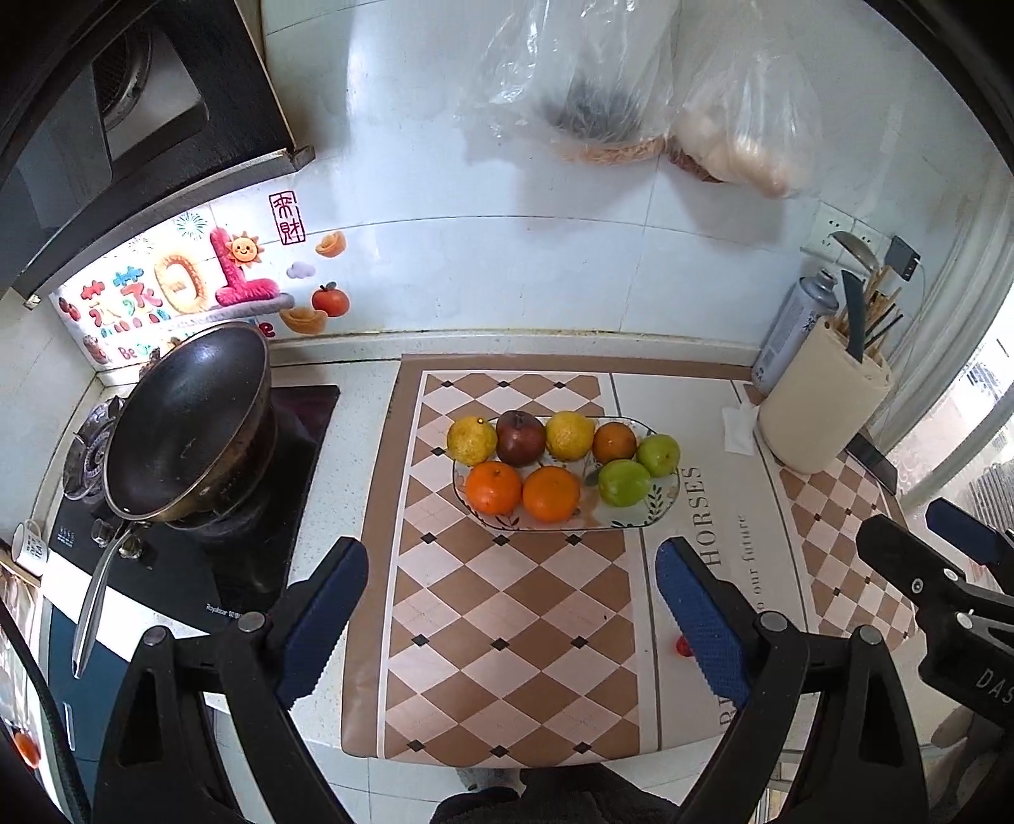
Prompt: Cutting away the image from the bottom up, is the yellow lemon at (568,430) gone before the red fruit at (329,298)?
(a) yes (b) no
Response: (a)

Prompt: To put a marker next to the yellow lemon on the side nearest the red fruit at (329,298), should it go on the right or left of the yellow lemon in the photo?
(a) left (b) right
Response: (a)

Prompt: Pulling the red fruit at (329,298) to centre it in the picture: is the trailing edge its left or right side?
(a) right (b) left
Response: (b)

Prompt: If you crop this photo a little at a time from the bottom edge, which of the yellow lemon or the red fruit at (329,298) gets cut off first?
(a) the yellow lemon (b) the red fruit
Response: (a)

